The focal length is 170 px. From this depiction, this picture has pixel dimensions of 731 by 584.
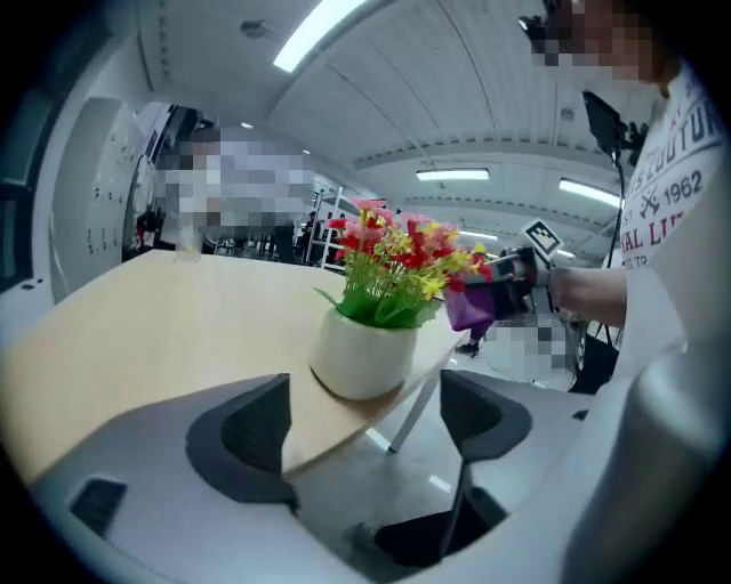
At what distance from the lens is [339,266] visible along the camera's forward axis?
10.183ft

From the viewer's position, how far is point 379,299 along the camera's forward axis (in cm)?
16.1

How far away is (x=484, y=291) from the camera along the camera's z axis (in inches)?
9.11

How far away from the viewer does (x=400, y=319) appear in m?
0.168

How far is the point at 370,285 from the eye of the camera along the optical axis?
0.160m

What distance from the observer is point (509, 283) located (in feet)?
0.701

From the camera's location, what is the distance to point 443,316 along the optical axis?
67.6 cm

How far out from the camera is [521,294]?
20.9cm

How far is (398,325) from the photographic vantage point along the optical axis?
17.0 centimetres
